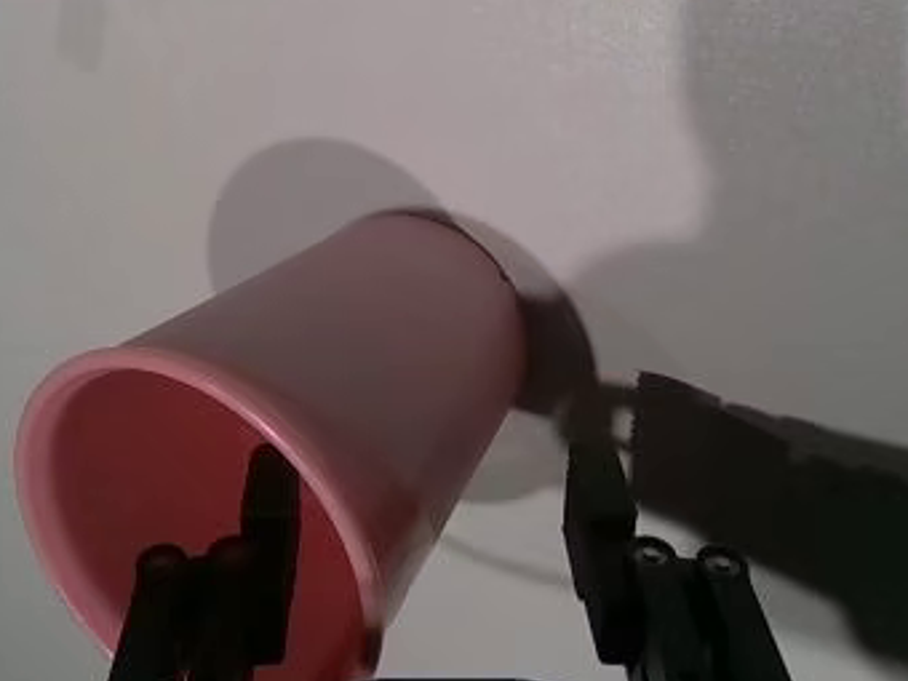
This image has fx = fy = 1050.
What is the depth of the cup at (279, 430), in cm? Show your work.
Physical span ≈ 5.8 cm
Endpoints: (214, 296), (379, 637)
Span in pixels = √((379 − 214)² + (637 − 296)²) = 379 px
Distance = focal length × physical span ÷ span in pixels = 1050 × 5.8 ÷ 379 = 16.1 cm
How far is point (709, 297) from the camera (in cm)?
19.2
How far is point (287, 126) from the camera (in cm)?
22.5
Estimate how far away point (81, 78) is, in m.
0.249
